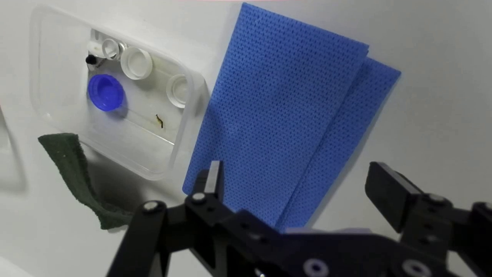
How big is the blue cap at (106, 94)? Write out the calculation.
Physical size ≈ 3.9 cm
Opposite edges: (97, 75), (114, 109)
Size in pixels = √((114 − 97)² + (109 − 75)²) = 38 px
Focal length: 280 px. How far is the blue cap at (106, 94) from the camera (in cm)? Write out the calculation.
Depth = focal length × physical size / size in pixels = 280 × 3.9 / 38 = 28.7 cm
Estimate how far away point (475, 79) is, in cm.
20.5
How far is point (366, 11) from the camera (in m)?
0.213
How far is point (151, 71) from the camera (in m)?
0.291
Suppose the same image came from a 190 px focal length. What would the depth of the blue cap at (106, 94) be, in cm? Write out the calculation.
Depth = focal length × physical size / size in pixels = 190 × 3.9 / 38 = 19.5 cm
